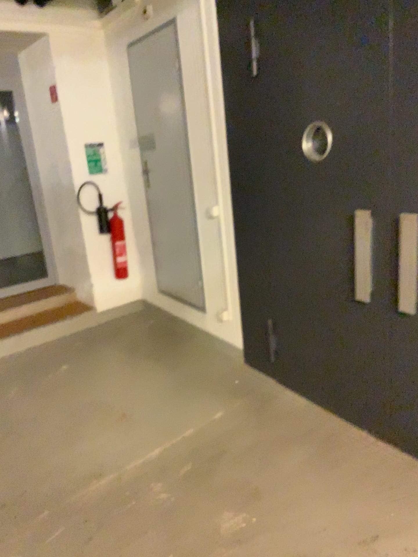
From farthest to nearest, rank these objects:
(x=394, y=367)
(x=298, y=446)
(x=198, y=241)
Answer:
(x=198, y=241) → (x=298, y=446) → (x=394, y=367)

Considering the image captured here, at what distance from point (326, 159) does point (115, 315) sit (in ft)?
9.30

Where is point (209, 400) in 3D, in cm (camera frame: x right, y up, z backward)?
(1, -83, -304)

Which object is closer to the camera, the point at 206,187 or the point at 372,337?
the point at 372,337

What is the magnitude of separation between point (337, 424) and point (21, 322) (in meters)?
3.02

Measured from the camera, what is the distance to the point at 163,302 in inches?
172

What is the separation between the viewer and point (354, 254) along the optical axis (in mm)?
2320

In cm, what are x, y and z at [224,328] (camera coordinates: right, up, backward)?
(13, -44, -366)

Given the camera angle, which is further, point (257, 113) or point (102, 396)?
point (102, 396)

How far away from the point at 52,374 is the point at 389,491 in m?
2.50

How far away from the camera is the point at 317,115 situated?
2.36 m

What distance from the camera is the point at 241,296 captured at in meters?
3.31

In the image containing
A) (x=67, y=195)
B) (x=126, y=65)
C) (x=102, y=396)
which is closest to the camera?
(x=102, y=396)

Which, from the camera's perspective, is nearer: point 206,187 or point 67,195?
point 206,187

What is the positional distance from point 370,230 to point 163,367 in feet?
6.41

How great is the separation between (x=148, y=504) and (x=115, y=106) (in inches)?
136

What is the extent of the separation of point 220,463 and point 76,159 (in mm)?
3025

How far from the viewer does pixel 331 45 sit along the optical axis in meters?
2.19

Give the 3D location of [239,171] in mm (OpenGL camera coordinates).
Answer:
(202, 644, -3008)

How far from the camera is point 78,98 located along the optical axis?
13.7ft

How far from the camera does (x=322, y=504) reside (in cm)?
208

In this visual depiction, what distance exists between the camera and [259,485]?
2236mm

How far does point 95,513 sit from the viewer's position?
84.4 inches
